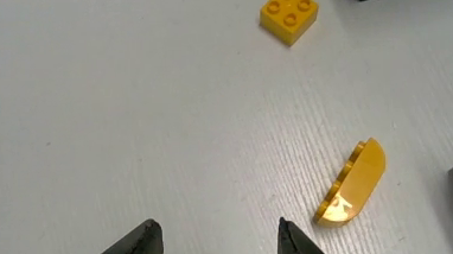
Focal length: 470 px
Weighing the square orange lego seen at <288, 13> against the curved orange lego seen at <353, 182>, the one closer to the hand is the curved orange lego.
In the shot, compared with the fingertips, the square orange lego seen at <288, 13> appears higher.
